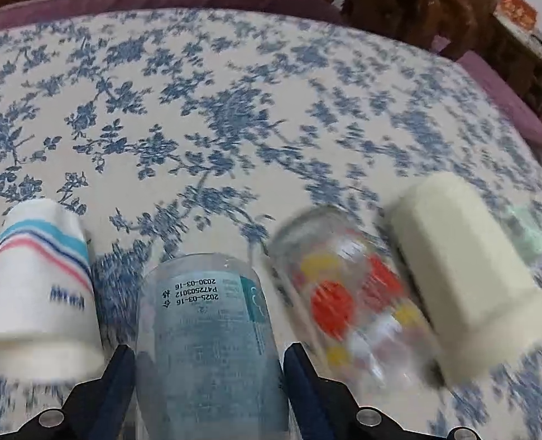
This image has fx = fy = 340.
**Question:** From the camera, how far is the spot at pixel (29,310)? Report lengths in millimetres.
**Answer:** 111mm.

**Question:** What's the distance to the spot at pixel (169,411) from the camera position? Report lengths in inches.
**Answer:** 3.7in.

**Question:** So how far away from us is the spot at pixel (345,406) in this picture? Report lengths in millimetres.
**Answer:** 82mm.

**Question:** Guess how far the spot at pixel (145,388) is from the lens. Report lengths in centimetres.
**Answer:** 10.3cm.

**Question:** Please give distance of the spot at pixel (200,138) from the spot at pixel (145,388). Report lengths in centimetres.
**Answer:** 21.8cm.

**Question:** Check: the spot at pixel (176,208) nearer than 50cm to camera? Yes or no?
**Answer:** Yes.

